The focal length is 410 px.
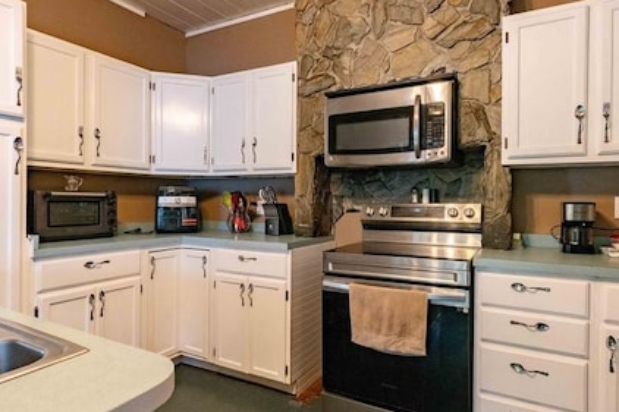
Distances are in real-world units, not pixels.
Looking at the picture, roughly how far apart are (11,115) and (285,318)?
1.86 meters

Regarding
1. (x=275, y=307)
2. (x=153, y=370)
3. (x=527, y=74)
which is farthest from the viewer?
(x=275, y=307)

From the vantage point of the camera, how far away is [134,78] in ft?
10.2

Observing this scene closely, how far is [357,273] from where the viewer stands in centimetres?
222

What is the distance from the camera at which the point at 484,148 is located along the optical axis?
2.31m

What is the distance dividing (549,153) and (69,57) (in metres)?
2.94

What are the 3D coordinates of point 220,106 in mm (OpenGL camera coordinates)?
(-692, 789, -3252)

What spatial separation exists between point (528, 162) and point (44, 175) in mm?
3042

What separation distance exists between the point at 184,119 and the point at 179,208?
71cm

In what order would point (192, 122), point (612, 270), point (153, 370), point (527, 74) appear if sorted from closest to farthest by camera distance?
point (153, 370) < point (612, 270) < point (527, 74) < point (192, 122)

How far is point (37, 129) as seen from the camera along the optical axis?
8.41 ft

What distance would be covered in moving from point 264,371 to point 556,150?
2142 millimetres

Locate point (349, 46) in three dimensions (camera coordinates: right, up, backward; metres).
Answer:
(0.27, 1.06, -2.69)

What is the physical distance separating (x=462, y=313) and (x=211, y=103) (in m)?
2.43

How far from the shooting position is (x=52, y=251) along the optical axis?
2.33 m

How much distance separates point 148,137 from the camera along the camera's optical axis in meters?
3.23

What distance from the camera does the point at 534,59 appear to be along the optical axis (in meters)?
2.07

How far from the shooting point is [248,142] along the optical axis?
10.2 ft

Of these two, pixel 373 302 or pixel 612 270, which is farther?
pixel 373 302

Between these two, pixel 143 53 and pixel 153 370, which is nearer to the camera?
pixel 153 370

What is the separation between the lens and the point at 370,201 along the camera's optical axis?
2.83m

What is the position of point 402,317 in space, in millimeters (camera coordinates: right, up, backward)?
(468, -554, -2031)

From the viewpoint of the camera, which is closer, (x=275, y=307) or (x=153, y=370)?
(x=153, y=370)
